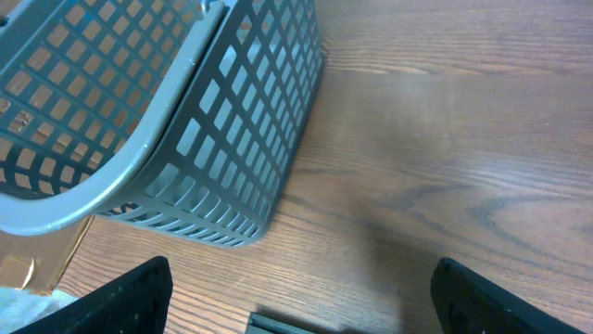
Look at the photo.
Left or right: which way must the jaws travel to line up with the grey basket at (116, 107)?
The grey basket at (116, 107) is positioned to the gripper's left.
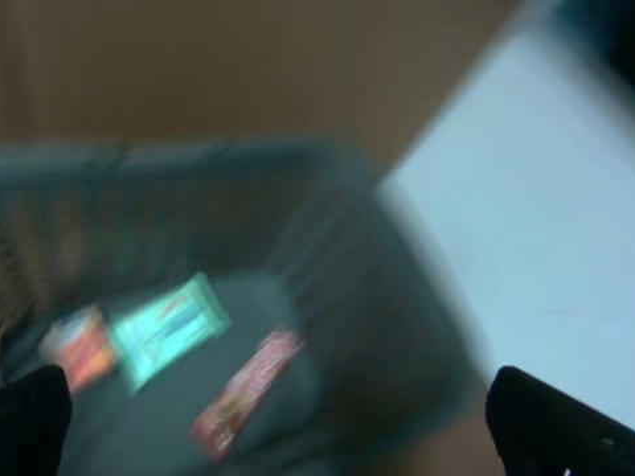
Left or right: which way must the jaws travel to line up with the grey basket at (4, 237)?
The grey basket at (4, 237) is positioned to the gripper's left.
